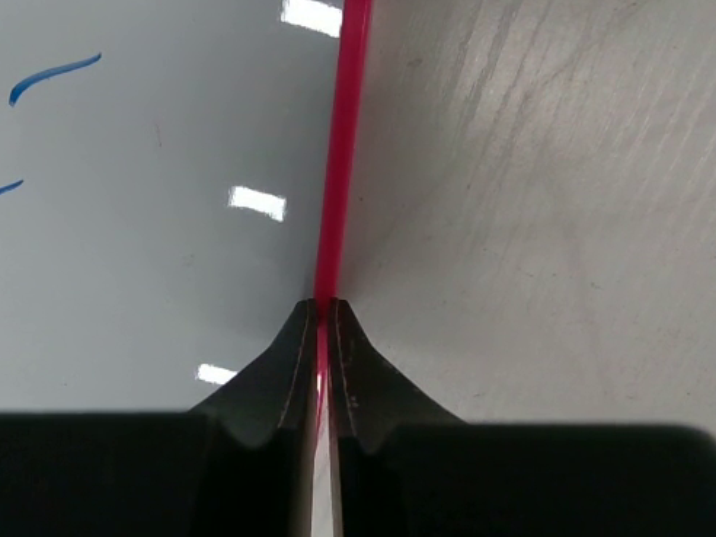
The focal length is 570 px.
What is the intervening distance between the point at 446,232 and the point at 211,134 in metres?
0.06

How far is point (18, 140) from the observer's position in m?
0.14

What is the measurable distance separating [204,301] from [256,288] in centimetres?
1.6

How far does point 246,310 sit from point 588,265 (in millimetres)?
91

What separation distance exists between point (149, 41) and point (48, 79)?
2.8cm

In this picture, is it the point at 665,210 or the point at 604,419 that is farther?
the point at 604,419

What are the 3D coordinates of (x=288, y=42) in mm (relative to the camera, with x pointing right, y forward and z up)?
(-16, 127, 52)

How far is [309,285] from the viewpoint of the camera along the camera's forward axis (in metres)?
0.15

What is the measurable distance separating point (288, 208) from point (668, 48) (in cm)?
9.3

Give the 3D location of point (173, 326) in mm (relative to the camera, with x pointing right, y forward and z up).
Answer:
(-53, 162, -17)

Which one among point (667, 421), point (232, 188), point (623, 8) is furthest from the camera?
point (667, 421)

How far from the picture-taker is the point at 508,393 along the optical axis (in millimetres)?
166

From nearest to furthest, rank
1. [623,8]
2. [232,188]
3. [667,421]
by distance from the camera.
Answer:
[623,8] < [232,188] < [667,421]

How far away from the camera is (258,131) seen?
0.447ft

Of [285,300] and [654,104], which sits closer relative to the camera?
[654,104]

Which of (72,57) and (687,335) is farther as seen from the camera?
(687,335)

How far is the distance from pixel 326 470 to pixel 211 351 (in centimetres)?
5.4

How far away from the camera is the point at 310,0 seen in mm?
123

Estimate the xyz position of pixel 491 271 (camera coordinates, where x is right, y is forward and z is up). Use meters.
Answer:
(0.034, 0.149, -0.001)

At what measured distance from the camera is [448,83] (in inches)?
5.09

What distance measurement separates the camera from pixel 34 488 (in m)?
0.03

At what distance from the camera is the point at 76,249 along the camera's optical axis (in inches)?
5.99

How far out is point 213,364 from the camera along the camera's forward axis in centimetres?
16.7
